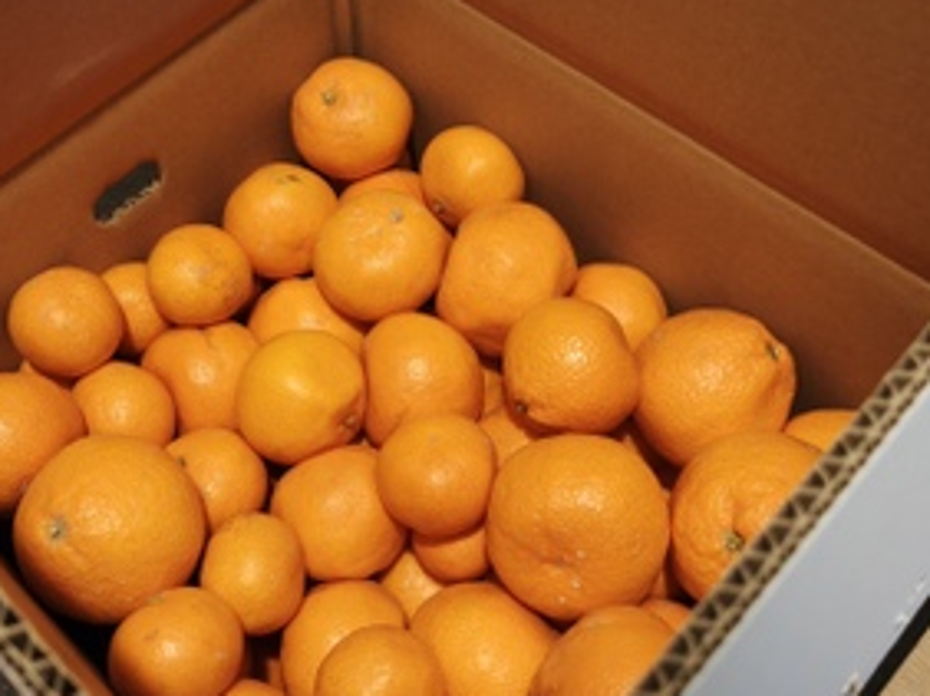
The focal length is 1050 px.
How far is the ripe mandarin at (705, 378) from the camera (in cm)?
48.1
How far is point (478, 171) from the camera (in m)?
0.525
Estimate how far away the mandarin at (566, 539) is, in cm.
44.9
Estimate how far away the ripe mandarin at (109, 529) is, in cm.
45.3
